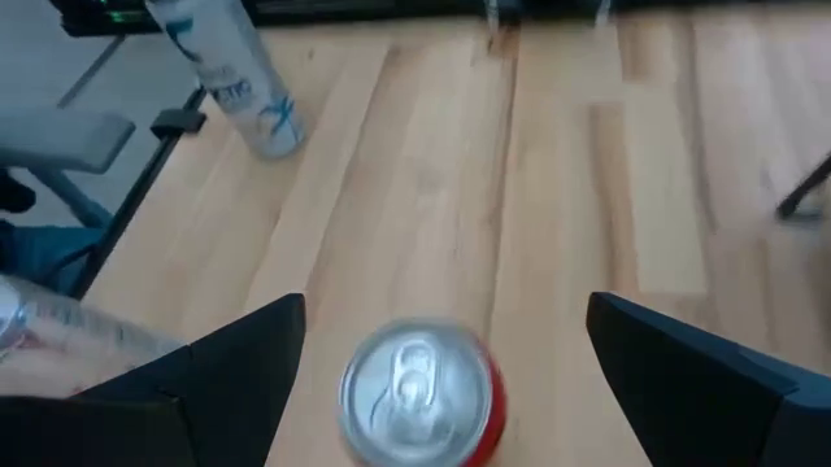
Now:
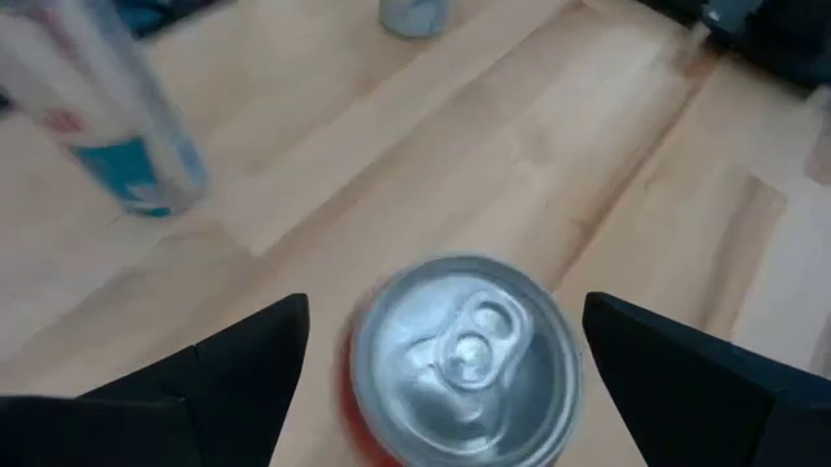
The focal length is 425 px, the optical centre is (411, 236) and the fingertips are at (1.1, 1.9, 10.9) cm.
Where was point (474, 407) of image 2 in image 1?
[429, 419]
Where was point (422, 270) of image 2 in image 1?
[371, 343]
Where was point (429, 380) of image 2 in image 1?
[395, 414]
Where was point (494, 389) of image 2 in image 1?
[436, 401]
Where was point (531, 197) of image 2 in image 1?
[441, 218]
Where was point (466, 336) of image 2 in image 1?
[406, 376]
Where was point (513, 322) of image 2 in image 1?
[431, 352]
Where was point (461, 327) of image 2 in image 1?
[401, 373]
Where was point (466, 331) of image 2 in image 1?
[406, 371]
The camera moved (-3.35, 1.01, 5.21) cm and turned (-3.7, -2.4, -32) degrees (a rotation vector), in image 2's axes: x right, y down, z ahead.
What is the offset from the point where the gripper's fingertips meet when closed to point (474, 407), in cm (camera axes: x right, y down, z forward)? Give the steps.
Same point in image 1: (429, 419)
Lens distortion: small
Without the rotation = (429, 419) rotated by (3.7, 2.4, 32) degrees = (355, 375)
Parallax in x = 355 - 474 = -119 px
Pixels from centre = 355 - 411 = -56 px
Depth = (focal length * move right - pixels from centre * move ahead) / parallax = (425 * (-3.35) - (-56) * 5.21) / (-119) = (-1423.75 - (-291.76)) / (-119) = -1131.99 / (-119) = 9.5 cm
Right of the camera = (x - centre x) * depth / focal length = (474 - 411) * 9.5 / 425 = 1.4 cm
Down from the camera = (y - centre y) * depth / focal length = (407 - 236) * 9.5 / 425 = 3.8 cm
From the fingertips = (right, down, depth) - fingertips = (1.4, 3.8, 9.5) - (1.1, 1.9, 10.9) = (0.3, 1.9, -1.4) cm
Would the fingertips close on that exact spot? maybe
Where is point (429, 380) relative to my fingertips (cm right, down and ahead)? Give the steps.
Same point in image 1: (395, 414)
Lens distortion: small
Without the rotation = (395, 414) rotated by (3.7, 2.4, 32) degrees = (330, 354)
Parallax in x = 330 - 429 = -99 px
Pixels from centre = 330 - 411 = -81 px
Depth = (focal length * move right - pixels from centre * move ahead) / parallax = (425 * (-3.35) - (-81) * 5.21) / (-99) = (-1423.75 - (-422.01)) / (-99) = -1001.74 / (-99) = 10.1 cm
Right of the camera = (x - centre x) * depth / focal length = (429 - 411) * 10.1 / 425 = 0.4 cm
Down from the camera = (y - centre y) * depth / focal length = (380 - 236) * 10.1 / 425 = 3.4 cm
From the fingertips = (right, down, depth) - fingertips = (0.4, 3.4, 10.1) - (1.1, 1.9, 10.9) = (-0.7, 1.5, -0.8) cm
Would the fingertips close on that exact spot? maybe
